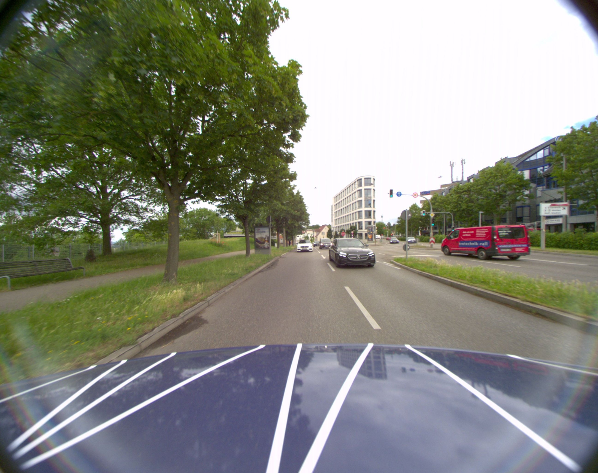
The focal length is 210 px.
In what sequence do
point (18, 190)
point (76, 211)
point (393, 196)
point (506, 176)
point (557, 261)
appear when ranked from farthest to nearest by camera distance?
point (506, 176) > point (393, 196) > point (557, 261) > point (18, 190) > point (76, 211)

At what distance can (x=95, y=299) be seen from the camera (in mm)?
5139

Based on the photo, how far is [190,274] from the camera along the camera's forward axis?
328 inches

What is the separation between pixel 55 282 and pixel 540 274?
18.8 metres

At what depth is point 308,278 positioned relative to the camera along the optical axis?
9536mm

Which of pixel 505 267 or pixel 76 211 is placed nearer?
pixel 76 211

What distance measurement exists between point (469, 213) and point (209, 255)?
5034cm

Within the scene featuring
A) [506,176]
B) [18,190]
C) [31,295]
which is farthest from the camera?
[506,176]

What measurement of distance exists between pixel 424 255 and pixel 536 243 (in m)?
8.37

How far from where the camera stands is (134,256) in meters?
14.4

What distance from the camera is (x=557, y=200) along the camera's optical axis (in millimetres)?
30499

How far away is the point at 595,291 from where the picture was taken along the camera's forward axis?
614 centimetres

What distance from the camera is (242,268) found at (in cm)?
982

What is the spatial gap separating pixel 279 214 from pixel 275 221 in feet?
10.6

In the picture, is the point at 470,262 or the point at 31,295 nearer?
the point at 31,295

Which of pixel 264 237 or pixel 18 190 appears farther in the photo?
pixel 264 237

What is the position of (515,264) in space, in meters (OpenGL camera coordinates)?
(12.30, -1.44, -12.01)

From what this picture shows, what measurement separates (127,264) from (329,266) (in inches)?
475

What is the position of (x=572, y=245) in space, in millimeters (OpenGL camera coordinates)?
(23281, -545, -17944)

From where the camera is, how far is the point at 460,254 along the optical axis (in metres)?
13.7

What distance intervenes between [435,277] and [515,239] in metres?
6.24

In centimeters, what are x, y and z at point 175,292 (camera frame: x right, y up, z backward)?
(-362, -154, -612)

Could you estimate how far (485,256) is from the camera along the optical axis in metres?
11.7
